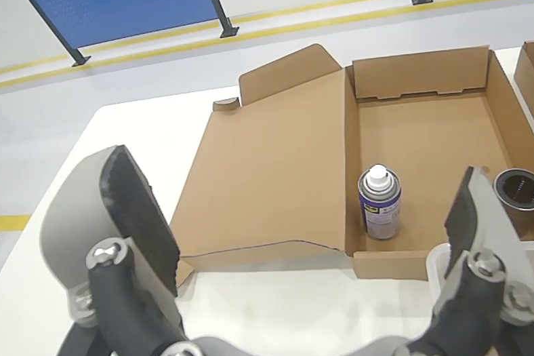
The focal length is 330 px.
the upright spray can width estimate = 1.7in.
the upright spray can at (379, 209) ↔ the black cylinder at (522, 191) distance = 5.9in.
